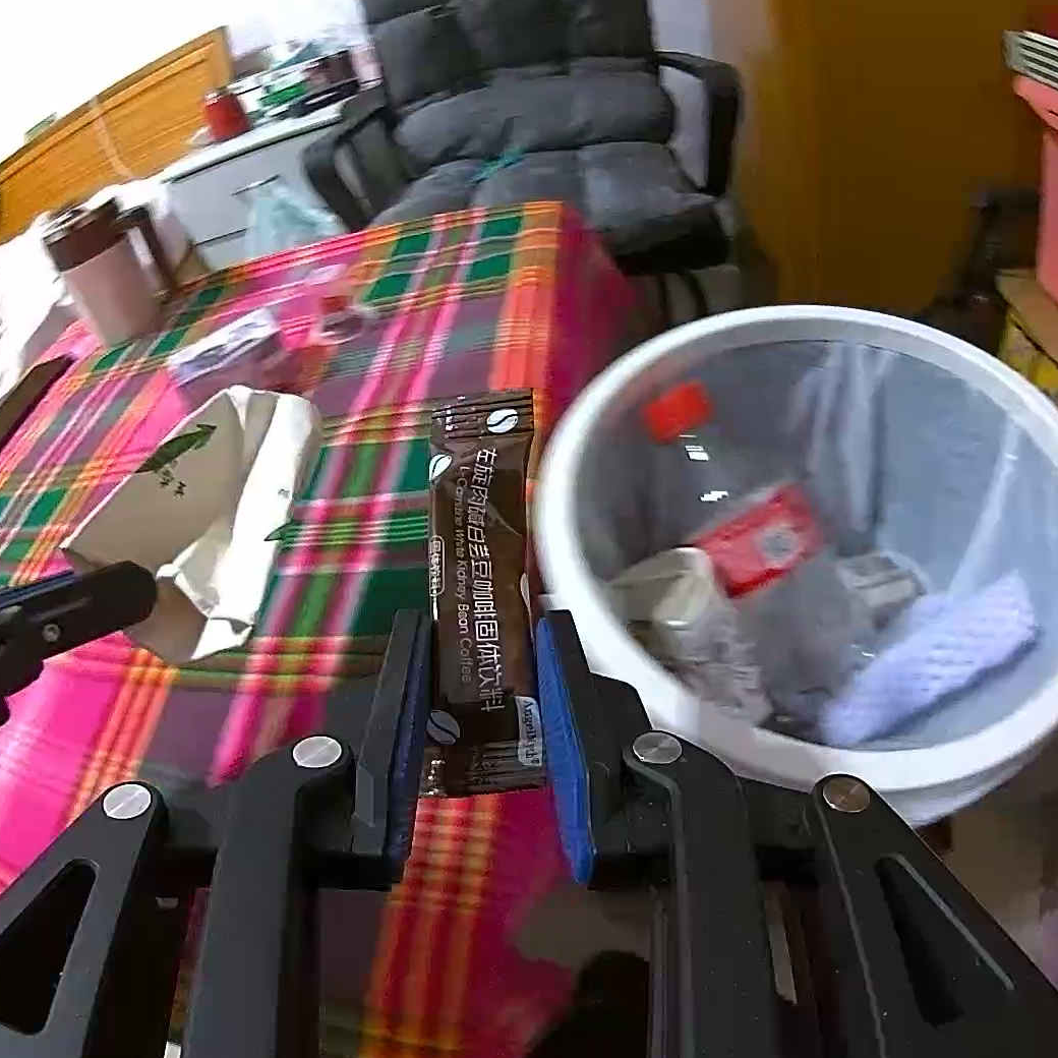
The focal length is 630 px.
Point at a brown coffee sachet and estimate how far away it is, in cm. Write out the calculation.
Position in the image: (482, 555)
Edge pixels: (428, 593), (527, 593)
Size in pixels = 527 − 428 = 99 px
Physical size ≈ 2.0 cm
Distance from the camera = focal length × physical size ÷ size in pixels = 630 × 2.0 ÷ 99 = 12.7 cm
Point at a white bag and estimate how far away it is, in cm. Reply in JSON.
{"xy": [216, 505], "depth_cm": 18.5}
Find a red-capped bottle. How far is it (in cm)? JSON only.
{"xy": [755, 535], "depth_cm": 23.4}
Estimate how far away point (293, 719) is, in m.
0.196
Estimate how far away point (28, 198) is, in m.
1.474
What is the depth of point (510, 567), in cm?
12.6
